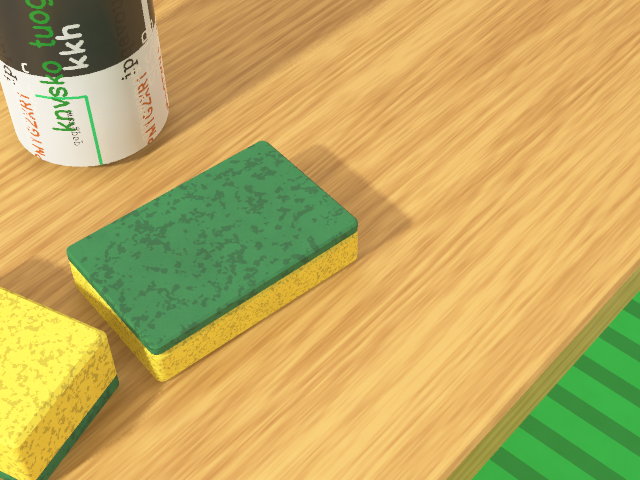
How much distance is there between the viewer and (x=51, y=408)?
1.246ft

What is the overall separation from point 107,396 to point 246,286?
6.8 cm

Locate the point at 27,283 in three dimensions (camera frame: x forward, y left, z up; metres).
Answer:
(0.459, 0.124, -0.018)

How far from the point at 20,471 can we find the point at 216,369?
8.6cm

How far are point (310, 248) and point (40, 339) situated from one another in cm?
11.2

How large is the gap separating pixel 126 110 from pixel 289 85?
9.5 cm

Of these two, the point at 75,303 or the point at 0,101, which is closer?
the point at 75,303

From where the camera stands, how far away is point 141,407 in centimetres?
41.7

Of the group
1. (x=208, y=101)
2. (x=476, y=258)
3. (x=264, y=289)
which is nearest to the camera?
(x=264, y=289)

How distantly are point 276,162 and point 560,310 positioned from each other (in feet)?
0.45

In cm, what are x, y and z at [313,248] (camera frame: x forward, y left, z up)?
(43.7, 0.3, -0.3)

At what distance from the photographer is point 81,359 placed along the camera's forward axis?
0.39 meters

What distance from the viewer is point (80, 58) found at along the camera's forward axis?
1.484 feet

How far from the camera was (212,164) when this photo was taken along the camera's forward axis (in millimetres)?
505

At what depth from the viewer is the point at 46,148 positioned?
0.49 m

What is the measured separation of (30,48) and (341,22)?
0.19m

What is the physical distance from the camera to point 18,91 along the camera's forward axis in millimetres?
473

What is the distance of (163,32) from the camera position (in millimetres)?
573

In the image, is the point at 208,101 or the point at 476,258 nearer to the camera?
the point at 476,258

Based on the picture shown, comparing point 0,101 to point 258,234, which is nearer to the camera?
point 258,234

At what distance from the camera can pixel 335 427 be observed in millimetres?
409

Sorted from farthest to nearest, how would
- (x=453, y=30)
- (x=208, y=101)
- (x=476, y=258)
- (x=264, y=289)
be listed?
(x=453, y=30) > (x=208, y=101) > (x=476, y=258) > (x=264, y=289)

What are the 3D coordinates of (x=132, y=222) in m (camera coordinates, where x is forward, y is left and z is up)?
(0.448, 0.078, 0.007)
